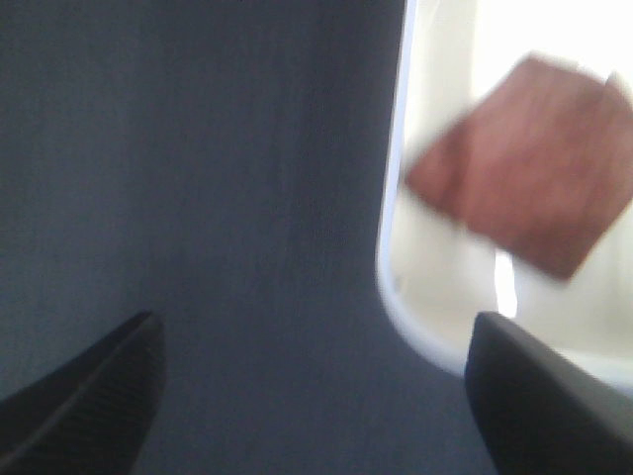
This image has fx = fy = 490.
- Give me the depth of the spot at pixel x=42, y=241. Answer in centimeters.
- 45 centimeters
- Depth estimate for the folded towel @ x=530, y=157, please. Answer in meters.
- 0.41 meters
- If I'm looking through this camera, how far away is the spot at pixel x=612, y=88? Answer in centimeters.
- 41 centimeters
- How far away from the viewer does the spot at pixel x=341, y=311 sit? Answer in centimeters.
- 41 centimeters
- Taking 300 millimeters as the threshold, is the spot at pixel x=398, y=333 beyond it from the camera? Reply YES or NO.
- YES
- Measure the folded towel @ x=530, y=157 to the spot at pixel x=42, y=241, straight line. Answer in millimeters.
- 427 millimeters
